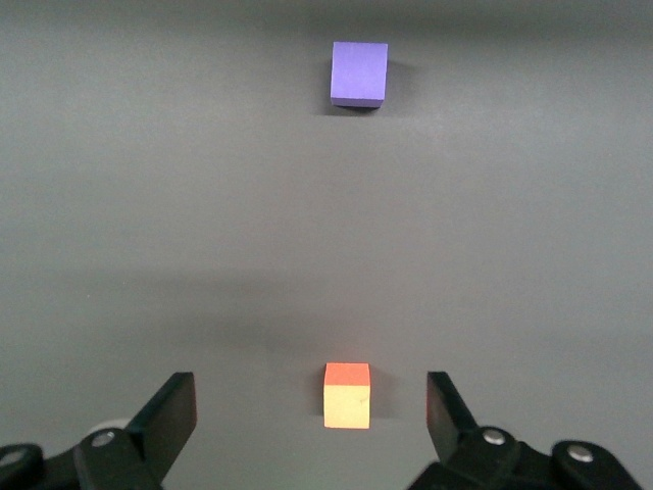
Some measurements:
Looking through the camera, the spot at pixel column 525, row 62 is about 48 centimetres away.
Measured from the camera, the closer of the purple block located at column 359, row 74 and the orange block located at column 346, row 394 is the purple block.
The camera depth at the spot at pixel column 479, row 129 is 50 centimetres.
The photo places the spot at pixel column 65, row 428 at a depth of 61 centimetres.
